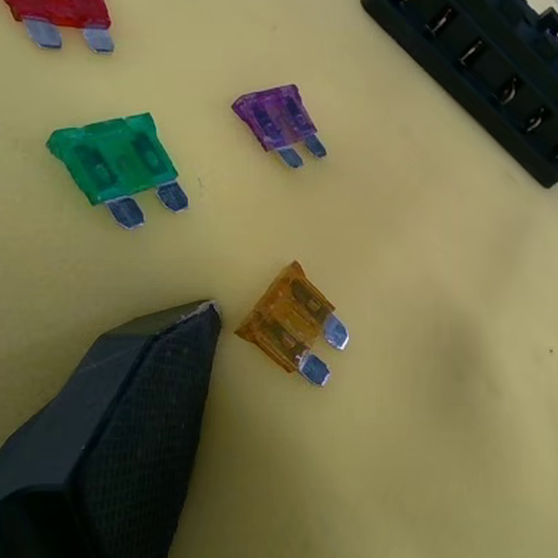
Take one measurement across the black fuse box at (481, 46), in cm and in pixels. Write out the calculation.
Actual size ≈ 4.0 cm
Endpoints: (442, 86), (527, 0)
Size in pixels = √((527 - 442)² + (86 - 0)²) = 121 px
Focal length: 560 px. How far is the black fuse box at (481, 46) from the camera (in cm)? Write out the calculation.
Distance = focal length · actual size / size in pixels = 560 · 4.0 / 121 = 18.5 cm
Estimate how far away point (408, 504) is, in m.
0.103
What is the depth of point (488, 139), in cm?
20.3
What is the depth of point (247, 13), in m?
0.147
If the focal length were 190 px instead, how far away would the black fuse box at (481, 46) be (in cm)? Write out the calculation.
Distance = focal length · actual size / size in pixels = 190 · 4.0 / 121 = 6.3 cm
